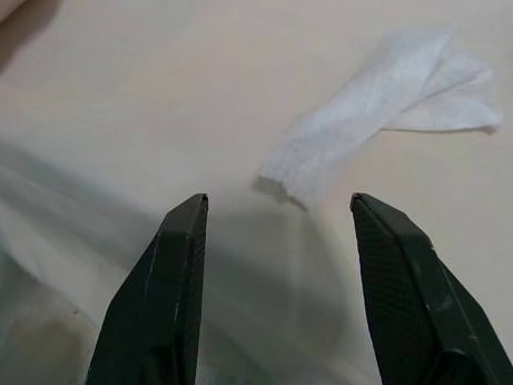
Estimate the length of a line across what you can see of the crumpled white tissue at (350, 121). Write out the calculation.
Actual span ~ 10.3 cm
Endpoints: (269, 156), (483, 65)
Apparent span = sqrt((483 - 269)**2 + (156 - 65)**2) = 233 px
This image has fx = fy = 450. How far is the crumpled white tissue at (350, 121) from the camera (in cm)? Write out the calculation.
Distance = focal length * actual span / apparent span = 450 * 10.3 / 233 = 19.9 cm
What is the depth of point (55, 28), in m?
0.25
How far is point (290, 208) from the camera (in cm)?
18.5
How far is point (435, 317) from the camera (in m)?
0.07
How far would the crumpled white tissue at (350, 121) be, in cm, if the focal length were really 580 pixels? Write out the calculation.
Distance = focal length * actual span / apparent span = 580 * 10.3 / 233 = 25.6 cm
